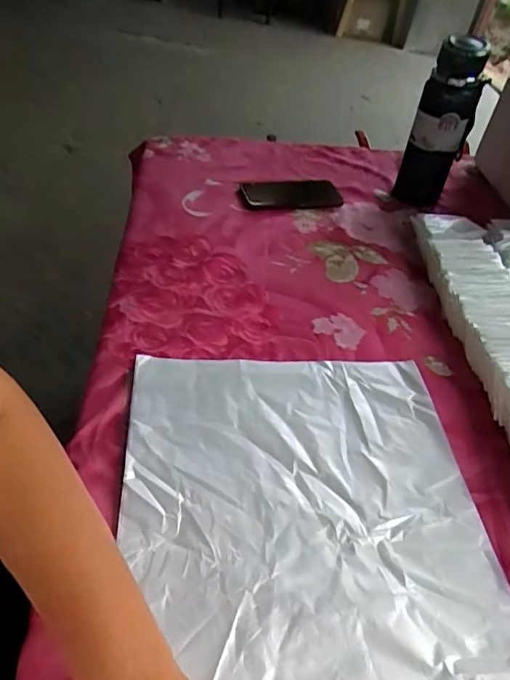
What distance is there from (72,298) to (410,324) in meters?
1.47

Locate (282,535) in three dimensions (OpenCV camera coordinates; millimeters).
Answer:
(23, 161, 407)

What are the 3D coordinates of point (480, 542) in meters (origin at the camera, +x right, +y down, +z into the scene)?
(0.189, 0.169, 0.413)

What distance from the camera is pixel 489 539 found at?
0.42 metres

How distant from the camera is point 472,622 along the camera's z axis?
37.2cm

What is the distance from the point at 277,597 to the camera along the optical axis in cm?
36.8

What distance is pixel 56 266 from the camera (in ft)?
5.76

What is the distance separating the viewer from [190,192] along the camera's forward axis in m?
0.74

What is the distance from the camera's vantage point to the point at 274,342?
57.2 centimetres

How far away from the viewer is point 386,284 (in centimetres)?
65.9

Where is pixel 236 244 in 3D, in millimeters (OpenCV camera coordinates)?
(-26, -133, 686)

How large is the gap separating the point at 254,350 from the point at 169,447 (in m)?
0.16

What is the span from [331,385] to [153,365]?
0.622 feet

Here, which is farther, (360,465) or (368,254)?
(368,254)

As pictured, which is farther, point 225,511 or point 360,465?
point 360,465

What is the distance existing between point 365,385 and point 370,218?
327 millimetres

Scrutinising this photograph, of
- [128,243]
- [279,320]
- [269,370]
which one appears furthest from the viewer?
[128,243]

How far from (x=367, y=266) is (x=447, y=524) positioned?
0.37 metres

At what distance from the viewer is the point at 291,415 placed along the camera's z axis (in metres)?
0.49

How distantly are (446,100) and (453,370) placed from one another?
1.234 ft

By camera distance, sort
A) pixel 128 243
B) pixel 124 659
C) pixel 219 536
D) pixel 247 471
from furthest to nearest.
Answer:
pixel 128 243
pixel 247 471
pixel 219 536
pixel 124 659

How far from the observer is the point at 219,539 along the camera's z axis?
39.8 centimetres

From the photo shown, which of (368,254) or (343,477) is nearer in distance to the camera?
(343,477)
